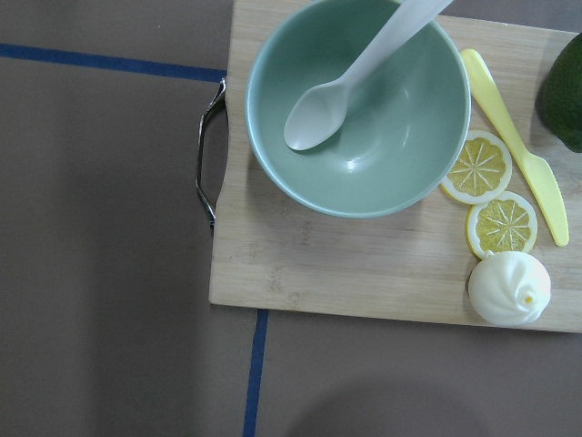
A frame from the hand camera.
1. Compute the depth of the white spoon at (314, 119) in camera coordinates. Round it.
approximately 29 cm
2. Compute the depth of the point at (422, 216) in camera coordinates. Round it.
approximately 33 cm
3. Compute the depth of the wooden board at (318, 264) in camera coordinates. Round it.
approximately 33 cm
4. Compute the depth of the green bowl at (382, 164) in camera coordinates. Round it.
approximately 30 cm
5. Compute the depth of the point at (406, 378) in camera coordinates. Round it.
approximately 35 cm
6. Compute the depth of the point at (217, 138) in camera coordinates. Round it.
approximately 33 cm
